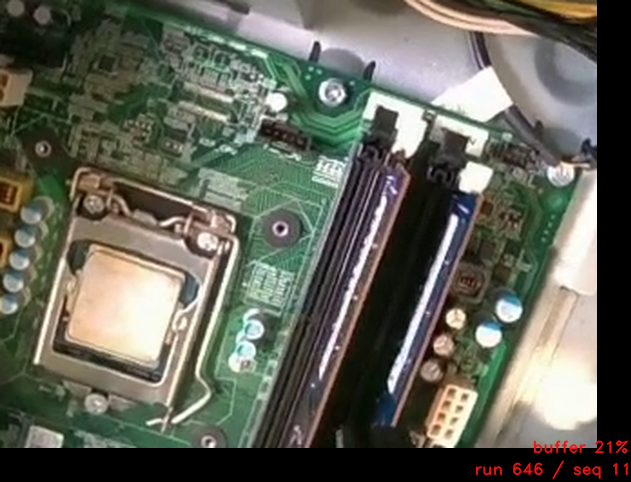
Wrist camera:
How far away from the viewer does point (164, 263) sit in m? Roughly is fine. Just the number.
0.22

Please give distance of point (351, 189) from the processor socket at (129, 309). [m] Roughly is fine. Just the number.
0.08

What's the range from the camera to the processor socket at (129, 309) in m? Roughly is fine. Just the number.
0.22

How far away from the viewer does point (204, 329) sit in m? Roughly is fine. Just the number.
0.22

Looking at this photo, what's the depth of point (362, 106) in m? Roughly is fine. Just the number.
0.21

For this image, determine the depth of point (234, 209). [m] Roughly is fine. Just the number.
0.22

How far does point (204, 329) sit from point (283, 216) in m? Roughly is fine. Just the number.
0.04

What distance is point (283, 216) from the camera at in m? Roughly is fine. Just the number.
0.22

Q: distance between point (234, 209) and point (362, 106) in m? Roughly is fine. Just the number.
0.05

